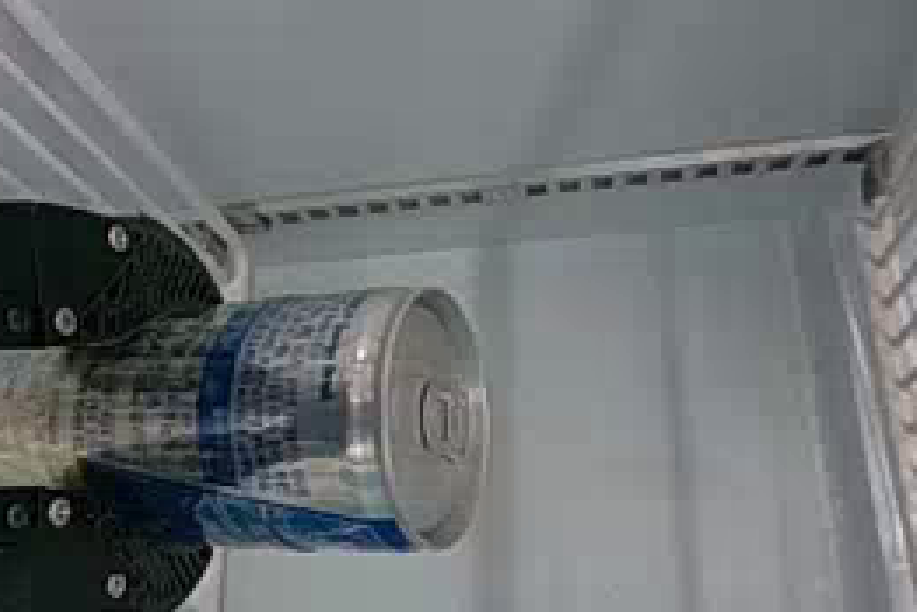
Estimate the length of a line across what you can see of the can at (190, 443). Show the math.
Real size ~ 4.4 cm
Opposite edges: (190, 319), (190, 536)
Apparent size = 536 - 319 = 217 px
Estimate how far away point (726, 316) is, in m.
0.328
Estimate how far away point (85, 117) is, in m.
0.256
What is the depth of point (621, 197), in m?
0.328
